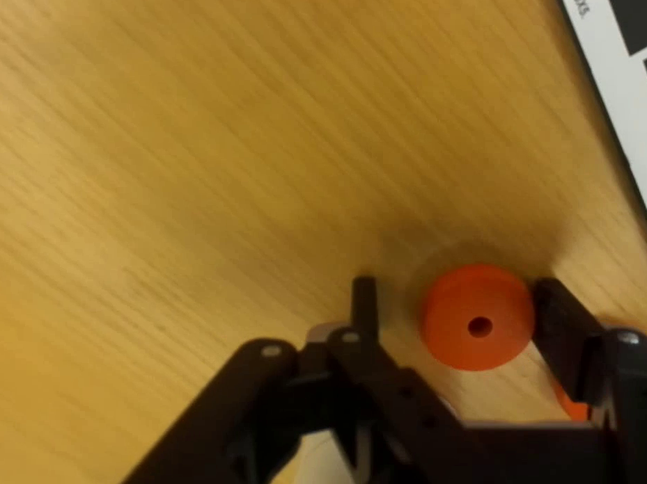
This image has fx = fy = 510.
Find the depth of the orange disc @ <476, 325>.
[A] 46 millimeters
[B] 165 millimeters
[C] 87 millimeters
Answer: [B] 165 millimeters
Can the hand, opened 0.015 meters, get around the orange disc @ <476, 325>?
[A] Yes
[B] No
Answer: [B] No
